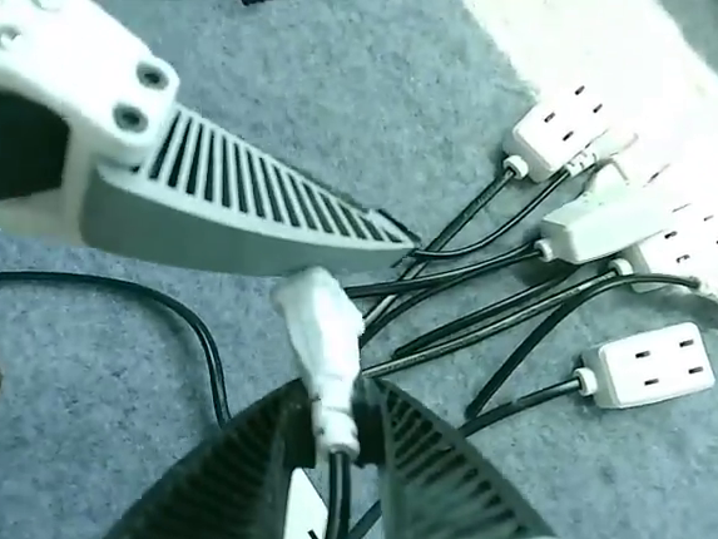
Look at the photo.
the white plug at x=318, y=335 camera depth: 12 cm.
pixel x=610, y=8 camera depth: 30 cm.
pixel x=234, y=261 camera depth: 11 cm.
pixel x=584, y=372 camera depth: 24 cm.
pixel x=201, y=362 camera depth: 23 cm.
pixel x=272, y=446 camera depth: 10 cm.
